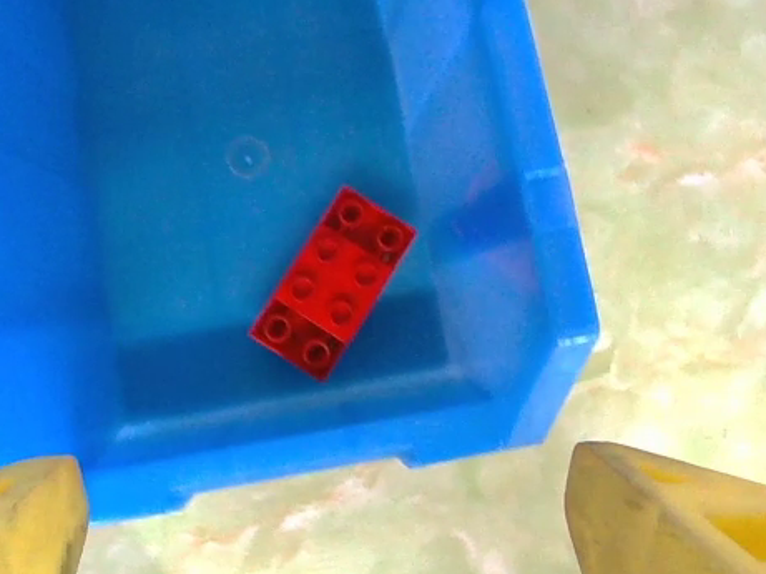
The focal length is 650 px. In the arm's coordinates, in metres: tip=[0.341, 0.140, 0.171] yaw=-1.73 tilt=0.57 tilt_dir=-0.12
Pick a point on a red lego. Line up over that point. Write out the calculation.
Red lego: pixel (333, 285)
Going straight down, the gripper lands at: (333, 379)
Error right in the image ≈ 0.000 m
Error up in the image ≈ 0.036 m
Image right, in the arm's axes = (cos(yaw), sin(yaw)) = (cos(-1.73), sin(-1.73)) = (-0.159, -0.987)
Image up, in the arm's axes = (-sin(yaw), cos(yaw)) = (0.987, -0.159)
Move = error right × image right + error up × image up = 0.000 × (-0.159, -0.987) + 0.036 × (0.987, -0.159) = (0.036, -0.006) m
Target = tip + move = (0.341, 0.140) + (0.036, -0.006) = (0.377, 0.134) m
Length of the move = √(0.036² + (-0.006)²) = 0.036 m
Lined up to begin with (within 0.02 m)? 0.036 ≥ 0.02, so no
